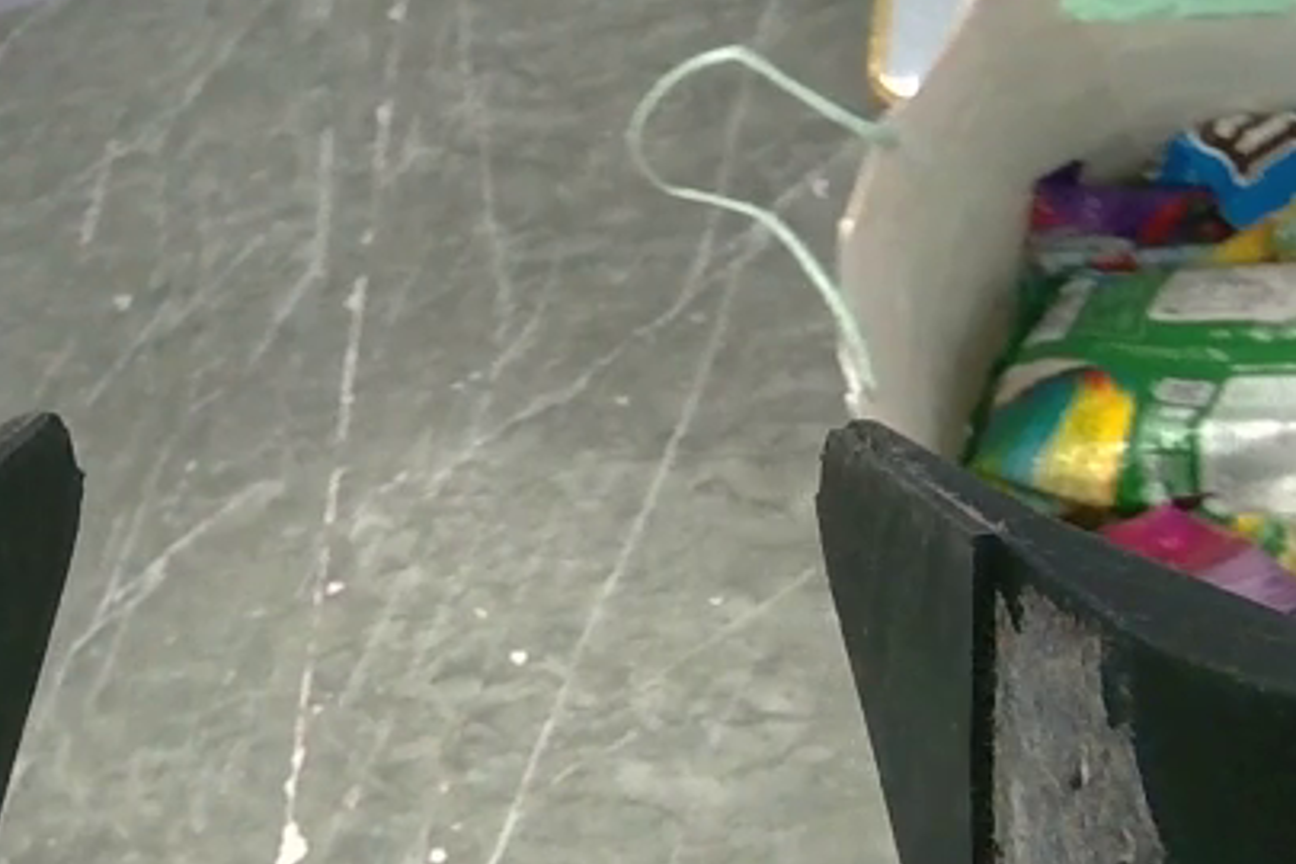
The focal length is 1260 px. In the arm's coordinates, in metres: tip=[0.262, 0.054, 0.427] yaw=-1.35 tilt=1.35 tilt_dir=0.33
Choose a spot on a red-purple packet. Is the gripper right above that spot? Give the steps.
Red-purple packet: at (1179, 539)
Where the gripper would land: (966, 748)
Offset right in the picture ~ 0.082 m
Offset up in the picture ~ 0.030 m
Picture right, in the arm's axes = (cos(yaw), sin(yaw)) = (cos(-1.35), sin(-1.35)) = (0.219, -0.976)
Picture up, in the arm's axes = (-sin(yaw), cos(yaw)) = (0.976, 0.219)
Move = offset right * picture right + offset up * picture up = 0.082 * (0.219, -0.976) + 0.030 * (0.976, 0.219) = (0.047, -0.073) m
Target = tip + move = (0.262, 0.054) + (0.047, -0.073) = (0.309, -0.019) m
Distance to move = sqrt(0.047**2 + (-0.073)**2) = 0.087 m
Lined up (within 0.02 m)? 0.087 >= 0.02, so no
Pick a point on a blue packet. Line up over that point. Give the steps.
Blue packet: at (1256, 158)
Where the gripper would land: (966, 748)
Offset right in the picture ~ 0.131 m
Offset up in the picture ~ 0.165 m
Picture right, in the arm's axes = (cos(yaw), sin(yaw)) = (cos(-1.35), sin(-1.35)) = (0.219, -0.976)
Picture up, in the arm's axes = (-sin(yaw), cos(yaw)) = (0.976, 0.219)
Move = offset right * picture right + offset up * picture up = 0.131 * (0.219, -0.976) + 0.165 * (0.976, 0.219) = (0.190, -0.092) m
Target = tip + move = (0.262, 0.054) + (0.190, -0.092) = (0.452, -0.038) m
Distance to move = sqrt(0.190**2 + (-0.092)**2) = 0.211 m
Lined up before the move (within 0.02 m)? 0.211 >= 0.02, so no
